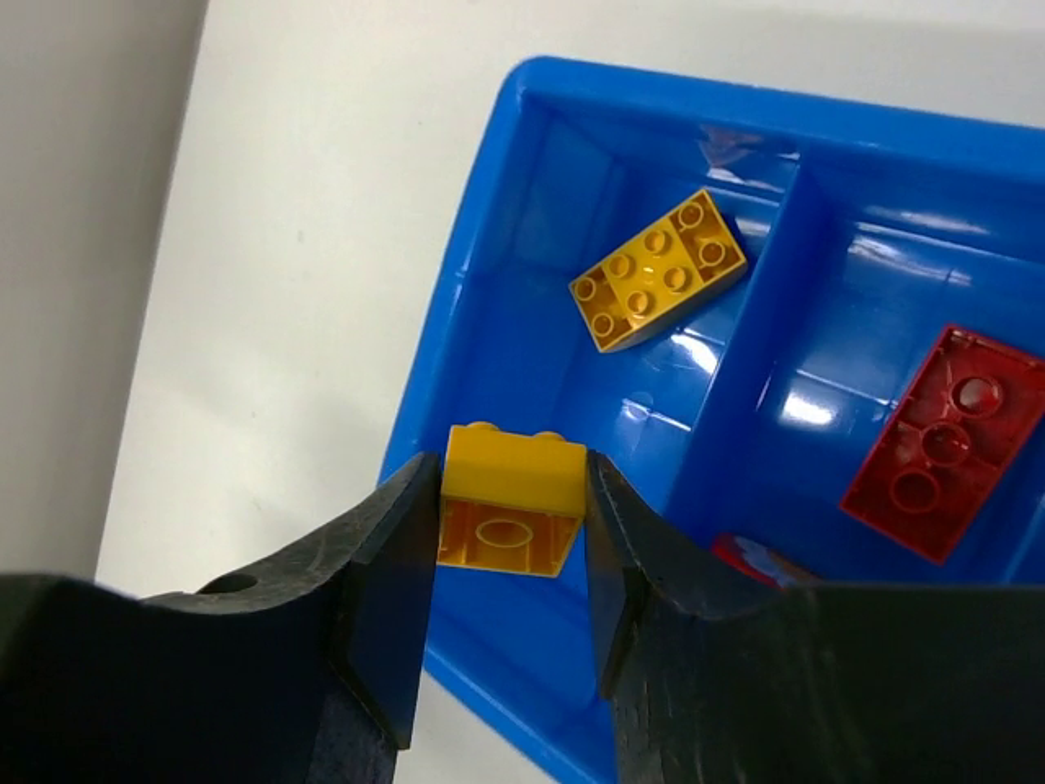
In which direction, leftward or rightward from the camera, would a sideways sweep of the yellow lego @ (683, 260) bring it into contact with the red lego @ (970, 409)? Rightward.
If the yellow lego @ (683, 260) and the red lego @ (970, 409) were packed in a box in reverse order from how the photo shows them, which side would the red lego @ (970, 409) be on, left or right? Left.
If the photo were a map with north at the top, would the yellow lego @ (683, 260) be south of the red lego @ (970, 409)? No.
